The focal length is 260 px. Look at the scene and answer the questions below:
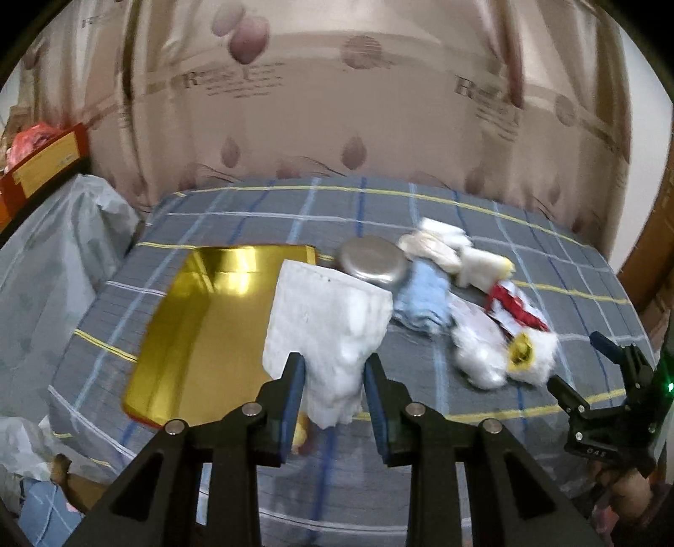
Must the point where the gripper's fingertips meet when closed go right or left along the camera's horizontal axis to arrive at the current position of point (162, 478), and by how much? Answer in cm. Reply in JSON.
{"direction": "left", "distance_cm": 4.4}

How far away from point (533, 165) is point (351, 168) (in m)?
0.452

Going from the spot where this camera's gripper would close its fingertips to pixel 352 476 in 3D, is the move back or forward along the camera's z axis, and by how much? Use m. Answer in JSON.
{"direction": "forward", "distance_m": 0.048}

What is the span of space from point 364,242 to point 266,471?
0.949 ft

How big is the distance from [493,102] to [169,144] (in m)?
0.732

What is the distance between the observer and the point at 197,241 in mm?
407

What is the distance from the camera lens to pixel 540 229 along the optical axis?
47.5cm

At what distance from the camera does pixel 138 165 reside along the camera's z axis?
43.2 centimetres

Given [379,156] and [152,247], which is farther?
[379,156]

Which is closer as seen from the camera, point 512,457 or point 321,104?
point 512,457

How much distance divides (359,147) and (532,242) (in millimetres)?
431

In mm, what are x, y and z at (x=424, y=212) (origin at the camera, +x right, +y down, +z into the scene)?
(180, -152, 473)

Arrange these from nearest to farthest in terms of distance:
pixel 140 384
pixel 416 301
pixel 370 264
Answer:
pixel 140 384
pixel 416 301
pixel 370 264

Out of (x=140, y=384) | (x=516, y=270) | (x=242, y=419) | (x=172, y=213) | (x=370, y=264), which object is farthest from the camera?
(x=172, y=213)

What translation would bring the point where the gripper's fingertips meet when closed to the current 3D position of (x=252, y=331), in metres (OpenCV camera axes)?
(-0.092, 0.014, 0.152)

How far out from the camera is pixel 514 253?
1.330ft

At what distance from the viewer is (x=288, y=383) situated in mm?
94

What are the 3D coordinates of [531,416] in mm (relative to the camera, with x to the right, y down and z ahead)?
(223, 143, 199)

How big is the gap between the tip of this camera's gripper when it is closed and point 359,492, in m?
0.144

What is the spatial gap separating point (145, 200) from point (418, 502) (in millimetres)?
736

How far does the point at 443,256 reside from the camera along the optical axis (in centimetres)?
30.2

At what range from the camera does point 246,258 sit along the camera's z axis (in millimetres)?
333

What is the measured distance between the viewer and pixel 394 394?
0.280ft

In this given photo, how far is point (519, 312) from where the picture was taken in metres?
0.277

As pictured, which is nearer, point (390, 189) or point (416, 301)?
point (416, 301)

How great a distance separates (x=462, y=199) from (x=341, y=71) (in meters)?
0.379

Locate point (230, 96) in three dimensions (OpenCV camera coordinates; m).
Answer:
(-0.224, -0.417, 0.412)
